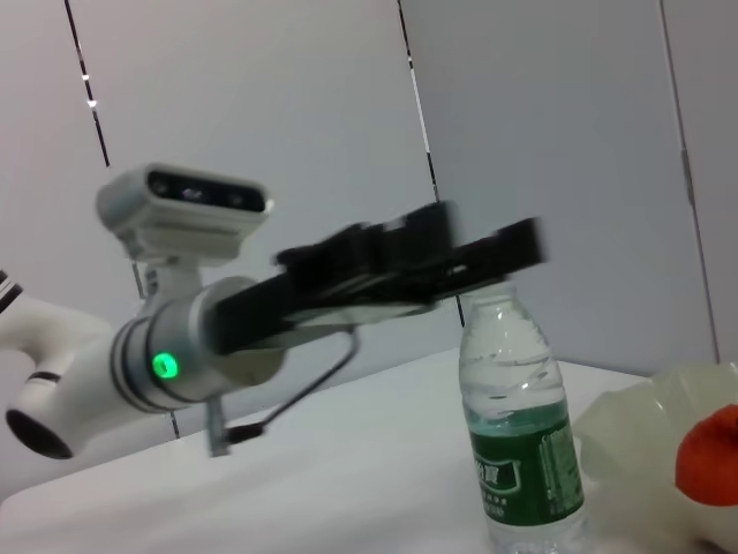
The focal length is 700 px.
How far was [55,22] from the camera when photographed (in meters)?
0.783

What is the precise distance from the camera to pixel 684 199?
0.605 meters

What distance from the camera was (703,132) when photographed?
1.877 ft

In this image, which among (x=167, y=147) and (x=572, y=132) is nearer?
(x=572, y=132)

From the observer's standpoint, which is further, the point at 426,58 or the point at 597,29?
the point at 426,58

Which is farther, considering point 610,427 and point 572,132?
point 572,132

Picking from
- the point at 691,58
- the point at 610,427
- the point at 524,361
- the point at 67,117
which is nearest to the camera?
the point at 524,361

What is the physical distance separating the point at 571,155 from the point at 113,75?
0.518 meters

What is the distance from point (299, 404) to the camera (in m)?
0.854

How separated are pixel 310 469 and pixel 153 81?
487 millimetres

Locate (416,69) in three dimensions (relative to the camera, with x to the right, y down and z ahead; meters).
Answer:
(0.053, -0.277, 0.929)

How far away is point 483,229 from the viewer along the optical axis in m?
0.884

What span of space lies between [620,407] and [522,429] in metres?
0.133

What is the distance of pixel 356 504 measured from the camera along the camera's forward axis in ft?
1.766

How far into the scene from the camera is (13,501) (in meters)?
0.721

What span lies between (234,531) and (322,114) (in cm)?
53.9

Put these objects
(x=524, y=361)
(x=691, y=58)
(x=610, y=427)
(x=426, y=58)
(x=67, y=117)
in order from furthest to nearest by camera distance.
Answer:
(x=426, y=58) → (x=67, y=117) → (x=691, y=58) → (x=610, y=427) → (x=524, y=361)

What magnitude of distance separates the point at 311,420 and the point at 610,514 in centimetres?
39.7

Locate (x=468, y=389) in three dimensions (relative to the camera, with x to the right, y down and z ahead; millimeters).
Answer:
(53, 64, 402)

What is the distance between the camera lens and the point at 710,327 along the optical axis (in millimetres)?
615

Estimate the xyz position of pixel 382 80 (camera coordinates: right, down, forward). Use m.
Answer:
(0.007, -0.262, 0.923)

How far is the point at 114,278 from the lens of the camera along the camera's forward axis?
81.3 cm

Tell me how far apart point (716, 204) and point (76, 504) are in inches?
24.97
